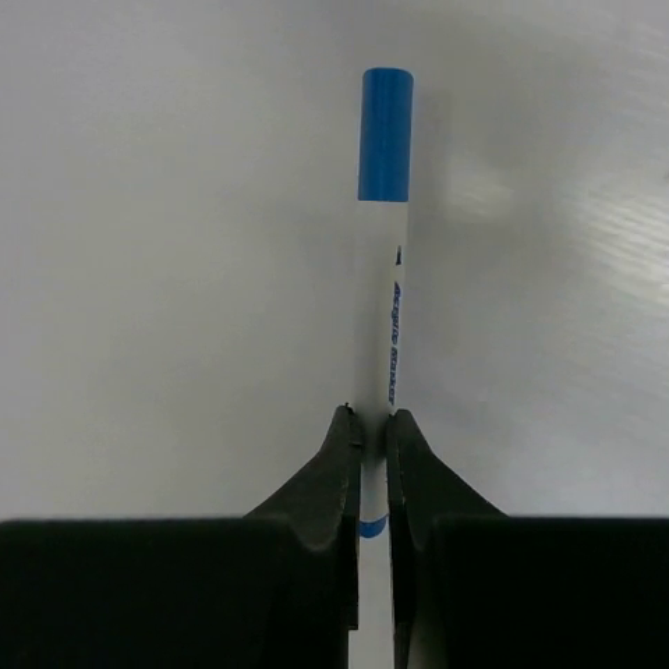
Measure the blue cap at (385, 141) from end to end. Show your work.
Real span ~ 2.9 cm
Endpoints: (383, 201), (388, 69)
Apparent span = sqrt((388 - 383)**2 + (201 - 69)**2) = 132 px
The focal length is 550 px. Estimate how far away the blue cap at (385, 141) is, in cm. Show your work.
Depth = focal length * real span / apparent span = 550 * 2.9 / 132 = 12.1 cm
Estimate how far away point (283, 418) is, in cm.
23.0
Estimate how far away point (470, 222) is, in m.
0.19
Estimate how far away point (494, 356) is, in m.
0.20
